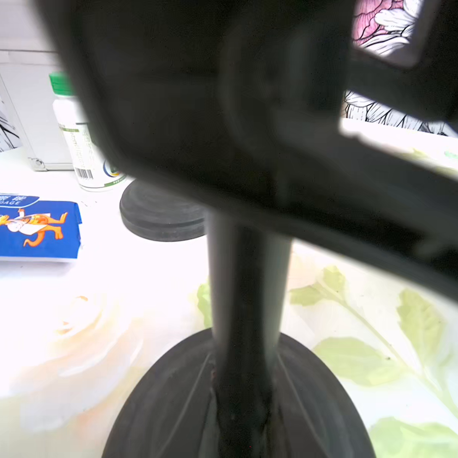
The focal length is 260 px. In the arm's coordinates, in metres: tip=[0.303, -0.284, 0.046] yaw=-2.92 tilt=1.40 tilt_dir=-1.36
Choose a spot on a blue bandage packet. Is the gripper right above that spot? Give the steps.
Blue bandage packet: pixel (7, 226)
Spot straight below the gripper: (241, 422)
Offset right in the image ≈ -0.169 m
Offset up in the image ≈ 0.100 m
Image right, in the arm's axes = (cos(yaw), sin(yaw)) = (cos(-2.92), sin(-2.92)) = (-0.976, -0.220)
Image up, in the arm's axes = (-sin(yaw), cos(yaw)) = (0.220, -0.976)
Move = offset right * image right + offset up * image up = -0.169 * (-0.976, -0.220) + 0.100 * (0.220, -0.976) = (0.187, -0.060) m
Goal = tip + move = (0.303, -0.284) + (0.187, -0.060) = (0.490, -0.344) m
Distance to move = sqrt(0.187^2 + (-0.060)^2) = 0.196 m
Lined up (within 0.02 m)? 0.196 >= 0.02, so no
